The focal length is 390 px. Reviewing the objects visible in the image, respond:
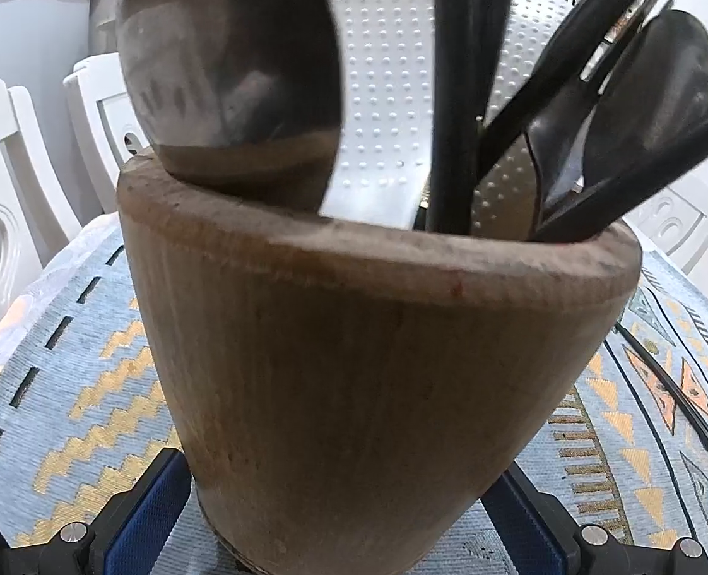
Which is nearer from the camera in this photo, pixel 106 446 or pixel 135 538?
pixel 135 538

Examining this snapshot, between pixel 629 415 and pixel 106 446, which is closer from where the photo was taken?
pixel 106 446

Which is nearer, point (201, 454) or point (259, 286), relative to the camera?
point (259, 286)

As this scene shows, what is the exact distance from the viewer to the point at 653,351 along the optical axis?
0.887ft

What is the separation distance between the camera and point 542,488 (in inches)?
6.26

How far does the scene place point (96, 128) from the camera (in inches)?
16.97

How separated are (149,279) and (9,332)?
0.24 meters

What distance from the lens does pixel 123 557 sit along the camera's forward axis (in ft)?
0.20

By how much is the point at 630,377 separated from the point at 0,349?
0.44 meters

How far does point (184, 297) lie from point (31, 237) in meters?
0.41

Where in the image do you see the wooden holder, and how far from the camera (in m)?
(366, 378), 0.049 m

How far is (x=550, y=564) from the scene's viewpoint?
64mm

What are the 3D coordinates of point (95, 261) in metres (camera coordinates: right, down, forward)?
(-0.199, -0.027, 0.259)

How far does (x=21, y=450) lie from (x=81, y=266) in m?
0.16

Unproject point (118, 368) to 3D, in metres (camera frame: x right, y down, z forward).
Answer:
(-0.130, 0.041, 0.186)

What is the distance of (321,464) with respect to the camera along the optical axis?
6.1 cm

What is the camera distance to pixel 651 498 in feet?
0.50

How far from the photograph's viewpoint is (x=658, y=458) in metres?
0.18
